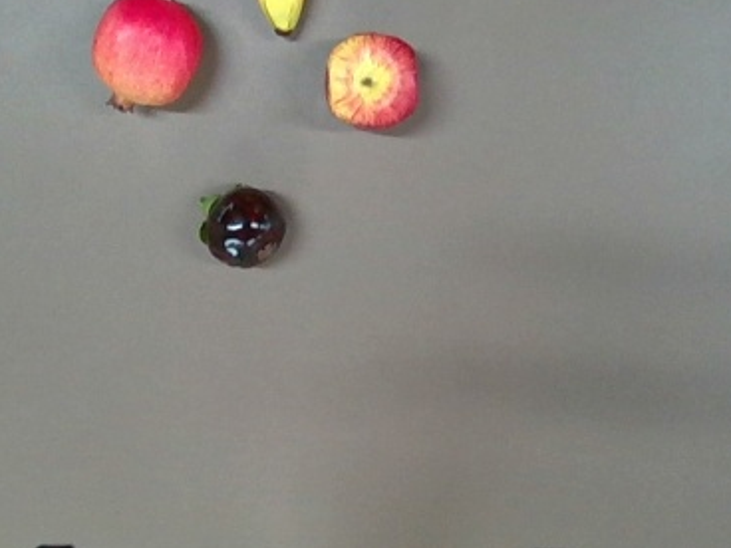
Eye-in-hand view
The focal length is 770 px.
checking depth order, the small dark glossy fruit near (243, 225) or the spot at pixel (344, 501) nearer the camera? small dark glossy fruit near (243, 225)
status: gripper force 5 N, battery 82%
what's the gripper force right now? the gripper force is 5 N.
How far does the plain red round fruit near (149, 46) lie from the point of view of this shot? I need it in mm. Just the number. 526
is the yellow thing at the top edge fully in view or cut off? it's cut off by the top of the picture.
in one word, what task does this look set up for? picking
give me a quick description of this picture a few pieces of fruit, real or fake, are spread out on a plain grey surface, seen from above.
